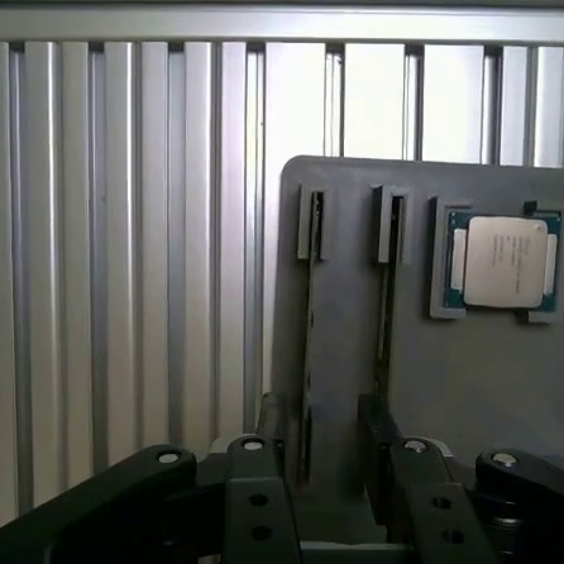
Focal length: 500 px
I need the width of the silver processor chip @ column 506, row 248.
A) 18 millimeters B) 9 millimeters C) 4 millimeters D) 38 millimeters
D)

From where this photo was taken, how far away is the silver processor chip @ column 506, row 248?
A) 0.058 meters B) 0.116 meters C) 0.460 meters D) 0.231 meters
D)

